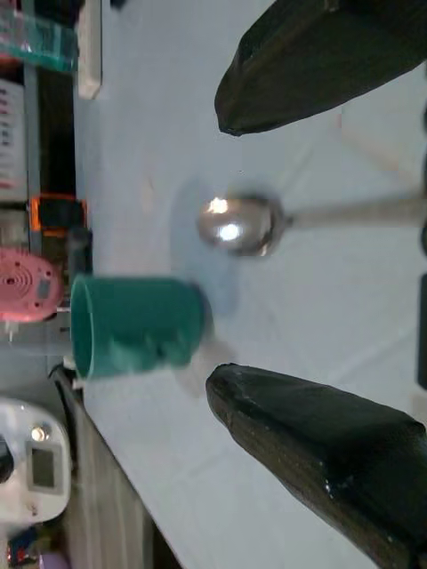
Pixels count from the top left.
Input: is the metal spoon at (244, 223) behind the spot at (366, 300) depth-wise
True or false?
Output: true
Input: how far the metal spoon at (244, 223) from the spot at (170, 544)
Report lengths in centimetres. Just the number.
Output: 34.3
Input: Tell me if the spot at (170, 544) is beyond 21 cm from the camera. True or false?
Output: true
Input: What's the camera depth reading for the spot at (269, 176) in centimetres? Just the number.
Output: 20.8
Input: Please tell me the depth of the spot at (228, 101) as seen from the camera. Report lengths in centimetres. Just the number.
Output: 8.7
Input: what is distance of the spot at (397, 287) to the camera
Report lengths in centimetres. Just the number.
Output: 14.7
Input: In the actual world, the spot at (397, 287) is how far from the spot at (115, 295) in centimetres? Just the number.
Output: 16.6
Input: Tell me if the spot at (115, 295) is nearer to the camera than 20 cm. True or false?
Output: false
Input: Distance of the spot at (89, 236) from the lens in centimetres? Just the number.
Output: 58.4
